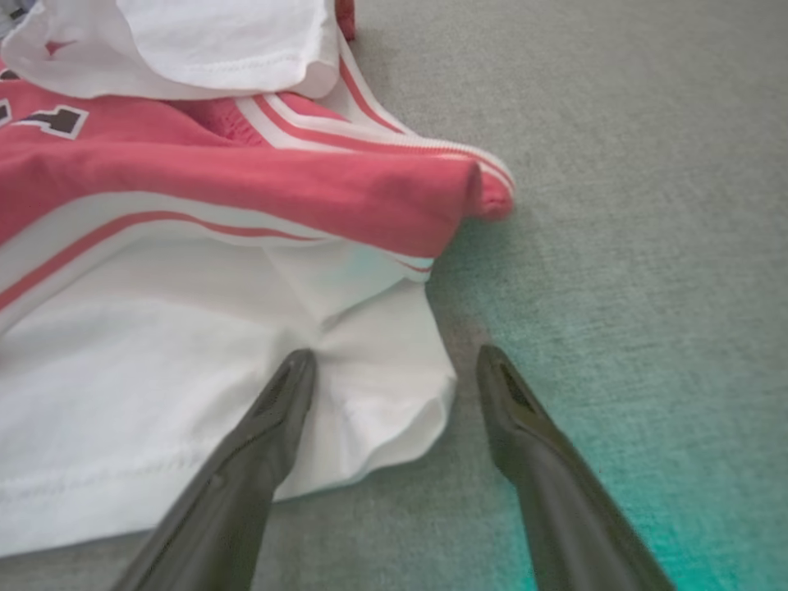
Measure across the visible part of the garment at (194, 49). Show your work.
Physical size ≈ 11.9 cm
Endpoints: (2, 49), (337, 49)
Apparent size = 337 − 2 = 335 px
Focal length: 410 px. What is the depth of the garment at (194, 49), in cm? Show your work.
Depth = focal length × physical size ÷ apparent size = 410 × 11.9 ÷ 335 = 14.6 cm
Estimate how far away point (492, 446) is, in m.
0.087
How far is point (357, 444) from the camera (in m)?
0.089
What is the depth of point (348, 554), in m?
0.081
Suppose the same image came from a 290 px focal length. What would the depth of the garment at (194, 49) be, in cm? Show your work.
Depth = focal length × physical size ÷ apparent size = 290 × 11.9 ÷ 335 = 10.3 cm
